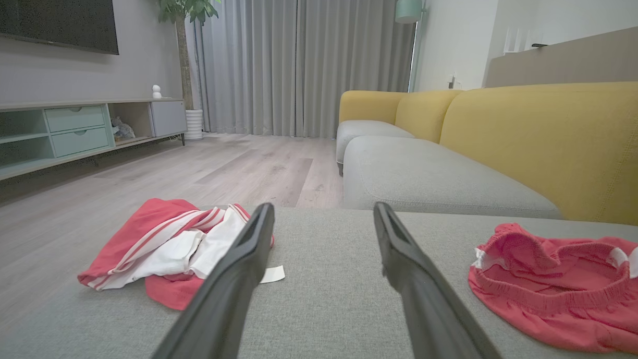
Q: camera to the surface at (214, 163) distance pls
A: About 223.5 centimetres
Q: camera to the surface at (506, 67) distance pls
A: About 152.8 centimetres
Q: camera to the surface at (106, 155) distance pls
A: About 229.4 centimetres
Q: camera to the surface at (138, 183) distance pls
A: About 167.0 centimetres
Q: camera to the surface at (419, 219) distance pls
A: About 45.8 centimetres
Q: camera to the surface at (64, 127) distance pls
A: About 155.7 centimetres
